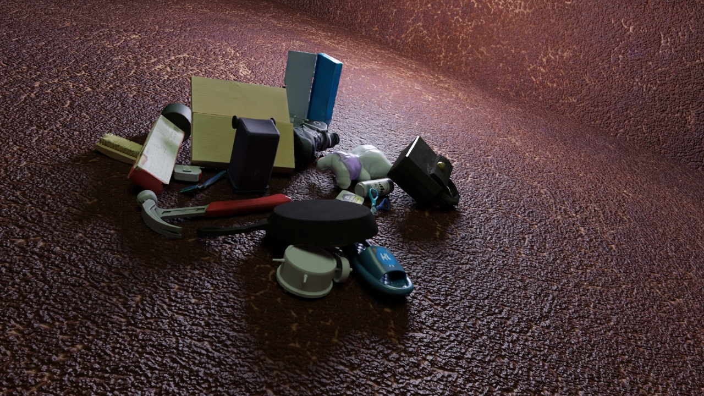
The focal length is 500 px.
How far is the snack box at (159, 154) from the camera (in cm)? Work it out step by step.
Edges: (174, 125), (143, 188)
True size across the line of sight ~ 16.0 cm
Size in the image = sqrt((174 - 143)**2 + (188 - 125)**2) = 70 px
Depth = focal length * true size / size in the image = 500 * 16.0 / 70 = 114.3 cm
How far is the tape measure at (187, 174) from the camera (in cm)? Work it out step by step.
Edges: (173, 172), (201, 174)
True size across the line of sight ~ 6.4 cm
Size in the image = sqrt((201 - 173)**2 + (174 - 172)**2) = 28 px
Depth = focal length * true size / size in the image = 500 * 6.4 / 28 = 114.3 cm
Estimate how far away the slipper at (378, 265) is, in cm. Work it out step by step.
Edges: (364, 241), (402, 296)
True size across the line of sight ~ 13.3 cm
Size in the image = sqrt((402 - 364)**2 + (296 - 241)**2) = 67 px
Depth = focal length * true size / size in the image = 500 * 13.3 / 67 = 99.3 cm
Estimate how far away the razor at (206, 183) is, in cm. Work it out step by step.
Edges: (180, 192), (226, 171)
True size across the line of sight ~ 11.4 cm
Size in the image = sqrt((226 - 180)**2 + (192 - 171)**2) = 51 px
Depth = focal length * true size / size in the image = 500 * 11.4 / 51 = 111.8 cm
